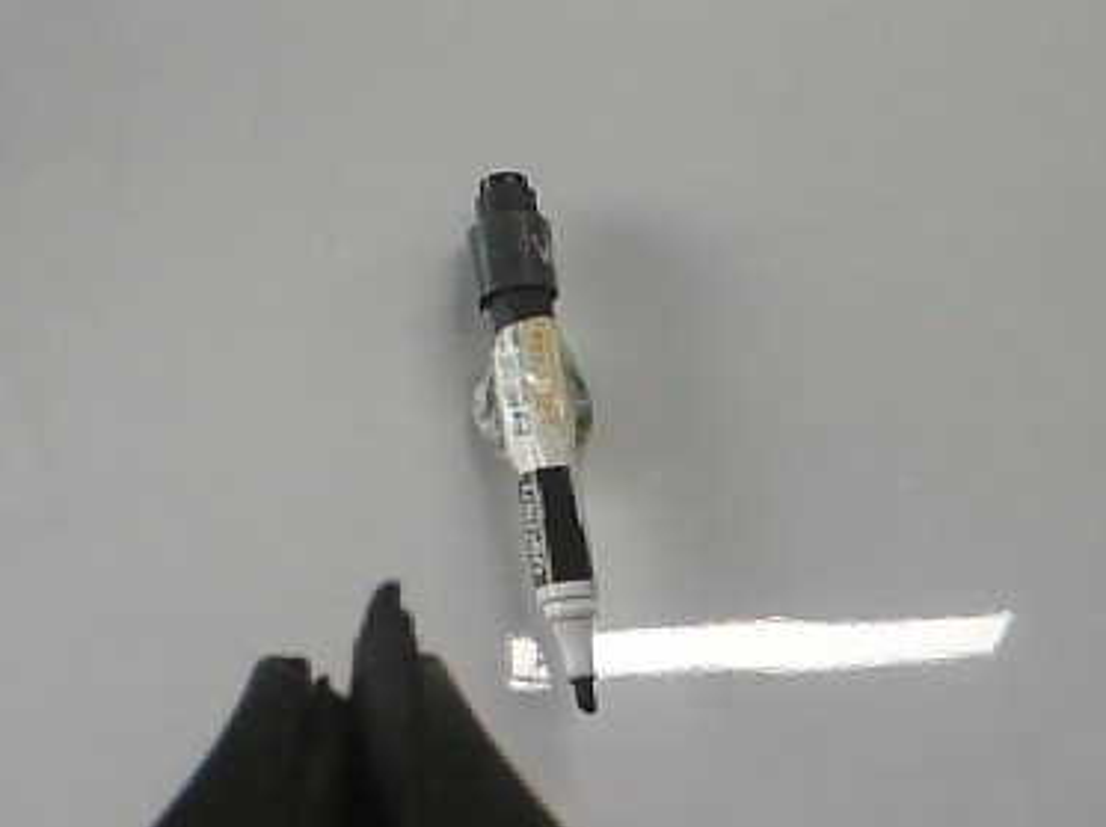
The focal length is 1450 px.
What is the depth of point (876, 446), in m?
0.368
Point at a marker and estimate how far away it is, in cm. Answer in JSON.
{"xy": [535, 404], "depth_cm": 35.1}
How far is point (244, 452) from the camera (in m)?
0.377
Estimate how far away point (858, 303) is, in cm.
37.8
